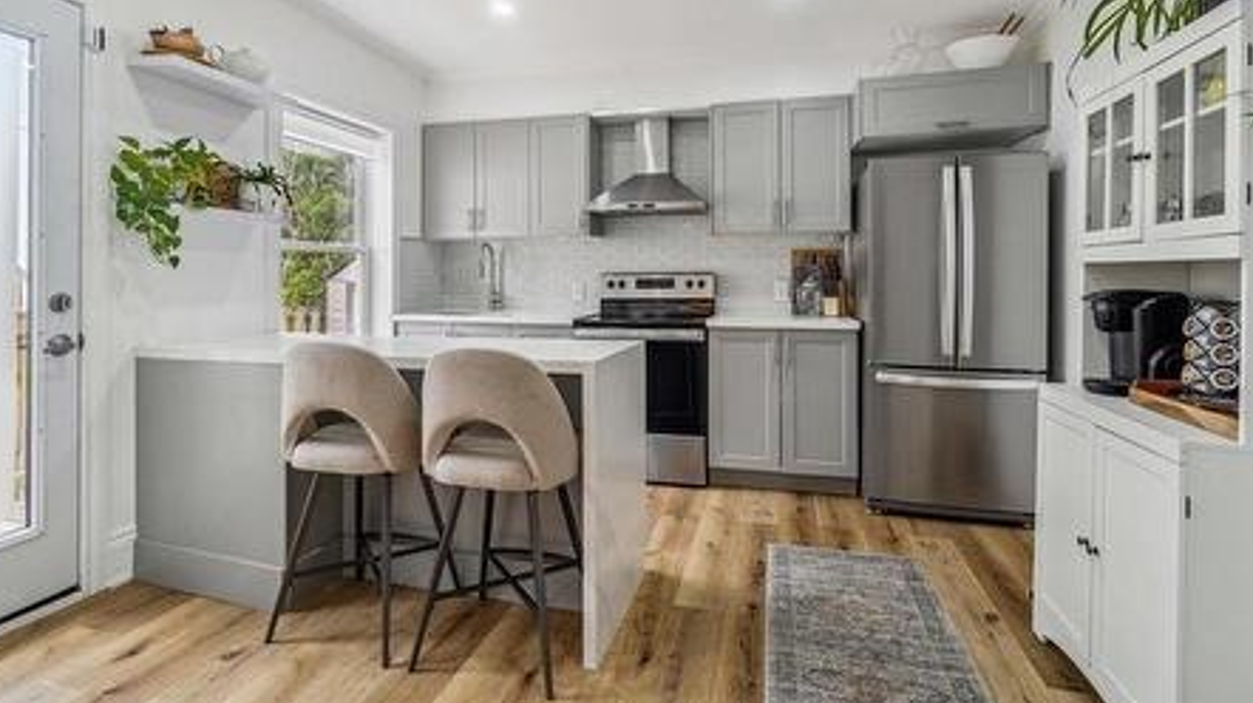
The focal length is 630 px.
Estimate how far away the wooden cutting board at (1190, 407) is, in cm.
156.3
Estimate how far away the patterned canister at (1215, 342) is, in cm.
165.0
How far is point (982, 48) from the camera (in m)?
3.25
